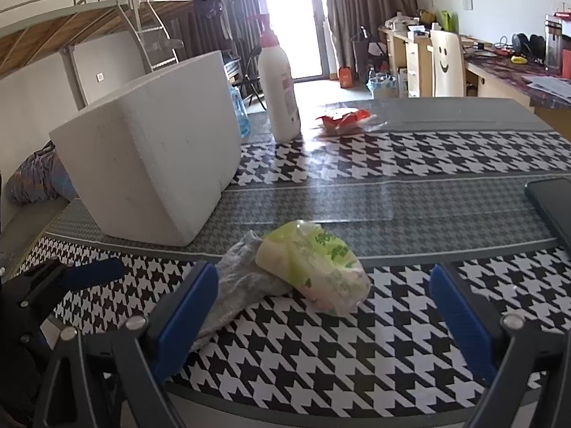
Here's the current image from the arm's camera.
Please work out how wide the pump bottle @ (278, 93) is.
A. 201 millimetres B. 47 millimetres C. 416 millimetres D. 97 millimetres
B
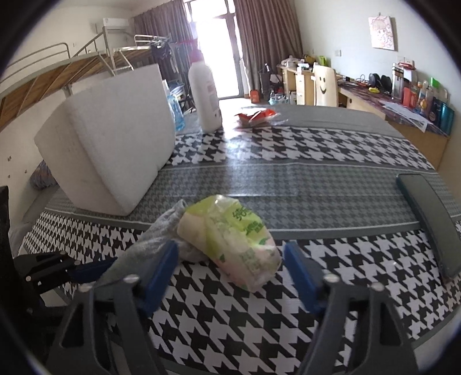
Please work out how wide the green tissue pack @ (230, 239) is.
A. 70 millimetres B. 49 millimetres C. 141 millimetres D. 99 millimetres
B
